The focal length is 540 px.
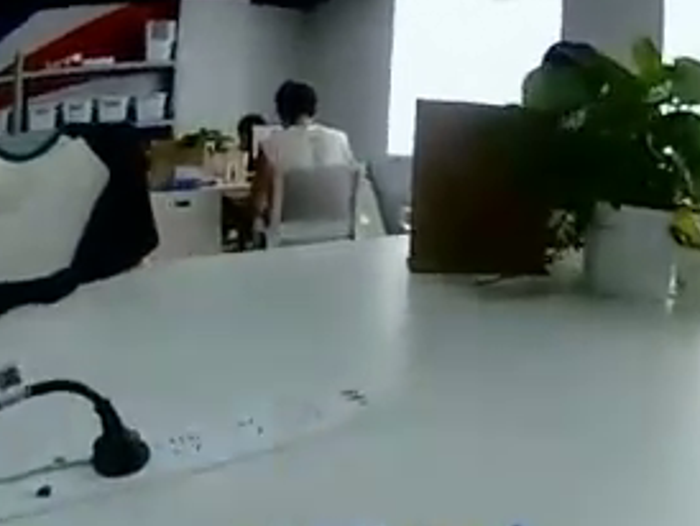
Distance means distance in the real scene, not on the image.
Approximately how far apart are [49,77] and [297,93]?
292.8 centimetres

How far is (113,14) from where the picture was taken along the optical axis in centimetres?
440.6

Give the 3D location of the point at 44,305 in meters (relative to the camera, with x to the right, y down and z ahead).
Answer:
(-0.416, 0.041, 0.644)

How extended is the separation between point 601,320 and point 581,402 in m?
0.238

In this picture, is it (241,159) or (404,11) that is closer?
(241,159)

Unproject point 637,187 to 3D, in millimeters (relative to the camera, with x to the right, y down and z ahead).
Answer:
(363, -109, 616)

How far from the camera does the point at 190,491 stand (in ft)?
0.866

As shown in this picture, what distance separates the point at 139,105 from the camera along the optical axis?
4.433 m

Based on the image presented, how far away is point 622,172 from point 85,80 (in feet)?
15.846

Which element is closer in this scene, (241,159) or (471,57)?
(241,159)

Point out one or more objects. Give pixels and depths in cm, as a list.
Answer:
- potted plant (639, 151): 58.3 cm
- white table (652, 483): 25.6 cm
- white power strip (180, 450): 30.5 cm

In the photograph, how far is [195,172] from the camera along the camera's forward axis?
2695 mm

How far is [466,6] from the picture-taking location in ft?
10.819

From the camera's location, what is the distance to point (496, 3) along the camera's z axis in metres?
3.047

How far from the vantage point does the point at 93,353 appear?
467 mm

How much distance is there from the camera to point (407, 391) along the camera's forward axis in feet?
1.275

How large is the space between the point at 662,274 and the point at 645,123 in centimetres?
20.1

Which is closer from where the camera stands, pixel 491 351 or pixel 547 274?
pixel 491 351
